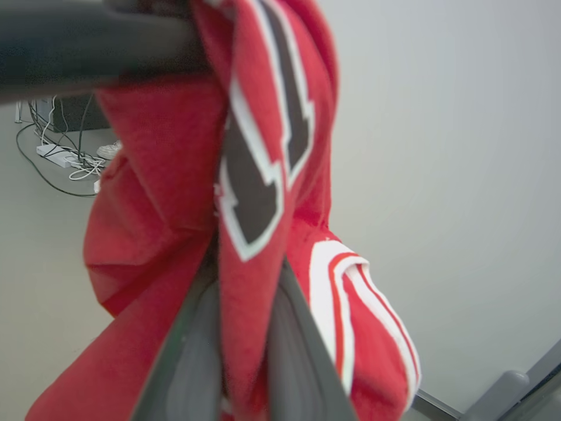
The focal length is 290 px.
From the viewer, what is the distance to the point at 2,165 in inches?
41.74

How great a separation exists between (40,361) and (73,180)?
0.837m

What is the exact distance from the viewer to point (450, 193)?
1.747 ft

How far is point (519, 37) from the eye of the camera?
43.4 centimetres

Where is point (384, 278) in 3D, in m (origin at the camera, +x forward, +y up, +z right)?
(0.626, -0.142, 0.214)

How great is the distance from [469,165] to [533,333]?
1.065ft

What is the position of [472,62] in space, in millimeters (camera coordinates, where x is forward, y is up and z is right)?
(466, 229, 297)

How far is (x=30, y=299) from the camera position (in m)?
0.614

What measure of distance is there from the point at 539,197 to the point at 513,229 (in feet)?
0.202

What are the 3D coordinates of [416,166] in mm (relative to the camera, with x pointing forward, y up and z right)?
(542, 78, 242)

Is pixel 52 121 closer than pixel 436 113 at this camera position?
No

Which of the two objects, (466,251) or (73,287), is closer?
(466,251)

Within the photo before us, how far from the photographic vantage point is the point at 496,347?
0.572 meters

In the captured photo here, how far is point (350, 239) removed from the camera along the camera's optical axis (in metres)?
0.631

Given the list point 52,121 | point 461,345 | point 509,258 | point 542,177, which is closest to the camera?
point 542,177

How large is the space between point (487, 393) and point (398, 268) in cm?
30.6

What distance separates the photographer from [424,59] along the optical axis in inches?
19.32

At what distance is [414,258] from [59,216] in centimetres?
106.2

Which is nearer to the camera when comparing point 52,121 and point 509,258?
point 509,258

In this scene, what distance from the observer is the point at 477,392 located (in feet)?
2.007

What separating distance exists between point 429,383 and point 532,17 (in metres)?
0.691

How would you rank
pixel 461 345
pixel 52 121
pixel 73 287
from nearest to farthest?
pixel 461 345 < pixel 73 287 < pixel 52 121

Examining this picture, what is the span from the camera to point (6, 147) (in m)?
1.196
